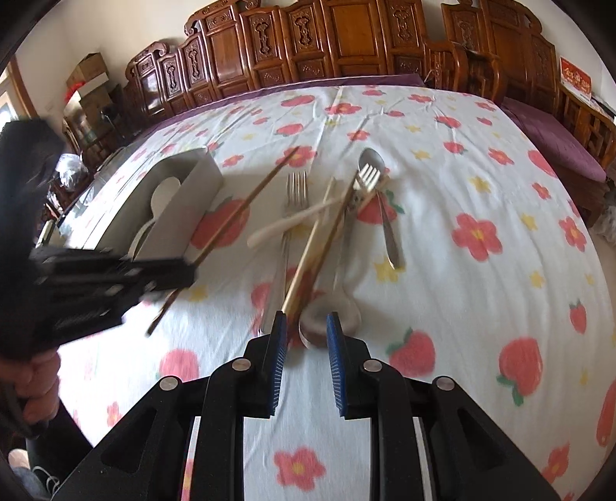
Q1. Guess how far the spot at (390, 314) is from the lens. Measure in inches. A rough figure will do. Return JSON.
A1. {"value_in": 6}

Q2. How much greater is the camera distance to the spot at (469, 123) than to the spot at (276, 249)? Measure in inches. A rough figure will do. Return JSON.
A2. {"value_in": 4}

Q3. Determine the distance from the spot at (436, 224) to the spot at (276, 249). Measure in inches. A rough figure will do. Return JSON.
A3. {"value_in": 6}

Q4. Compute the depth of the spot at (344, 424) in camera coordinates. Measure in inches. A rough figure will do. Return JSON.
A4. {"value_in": 5}

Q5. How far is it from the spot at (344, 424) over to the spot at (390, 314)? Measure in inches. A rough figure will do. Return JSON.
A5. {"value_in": 3}

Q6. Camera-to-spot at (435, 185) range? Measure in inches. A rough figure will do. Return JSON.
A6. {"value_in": 9}

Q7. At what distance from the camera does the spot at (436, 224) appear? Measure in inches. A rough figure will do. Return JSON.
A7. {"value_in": 8}

